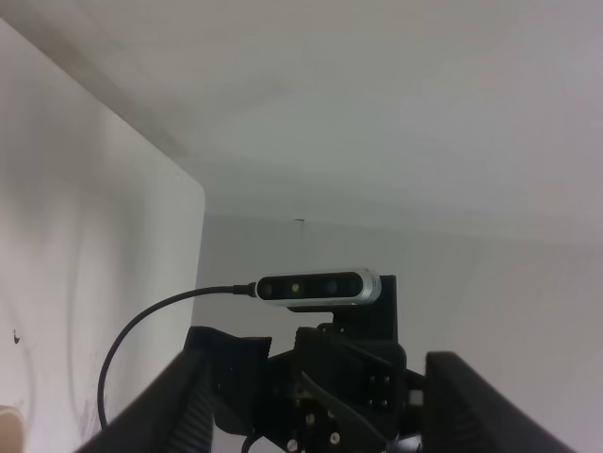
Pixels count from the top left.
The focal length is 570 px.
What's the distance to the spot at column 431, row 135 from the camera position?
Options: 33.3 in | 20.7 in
20.7 in
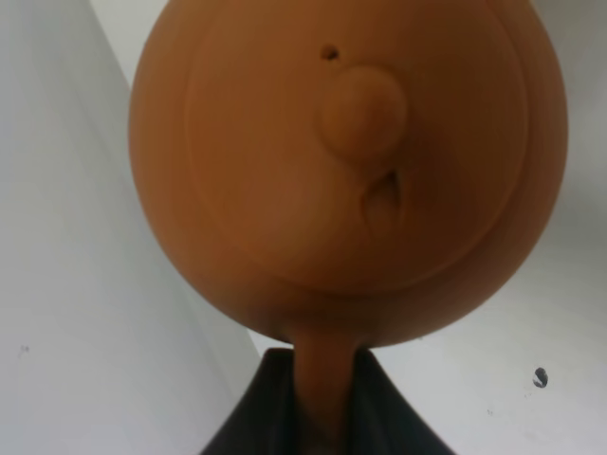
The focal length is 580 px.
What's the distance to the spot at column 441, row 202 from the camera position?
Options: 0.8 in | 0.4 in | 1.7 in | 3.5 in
3.5 in
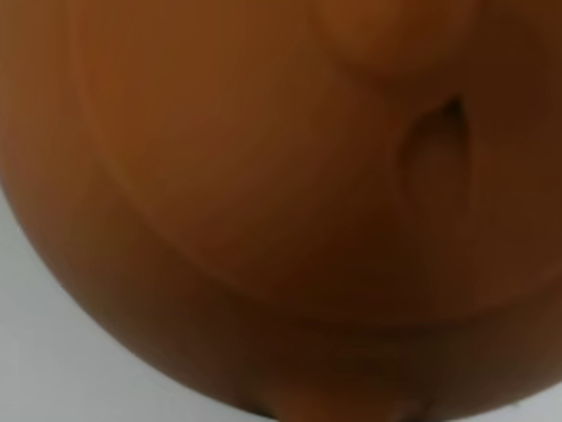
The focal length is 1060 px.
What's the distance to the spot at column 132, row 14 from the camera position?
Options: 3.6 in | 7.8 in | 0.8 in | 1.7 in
3.6 in
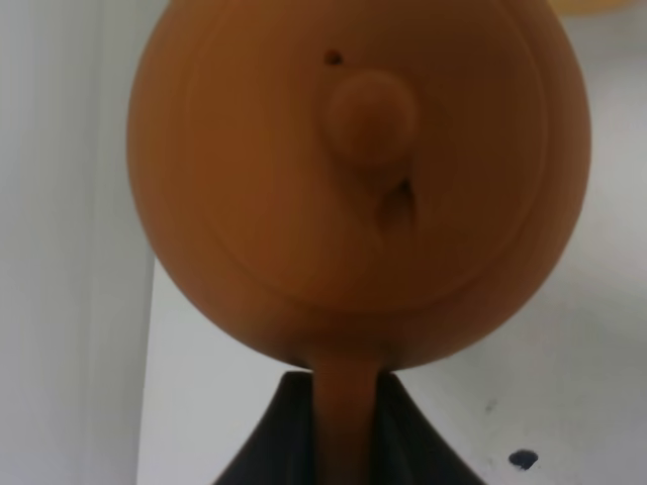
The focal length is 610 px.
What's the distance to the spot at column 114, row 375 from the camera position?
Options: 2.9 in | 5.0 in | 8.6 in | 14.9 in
14.9 in
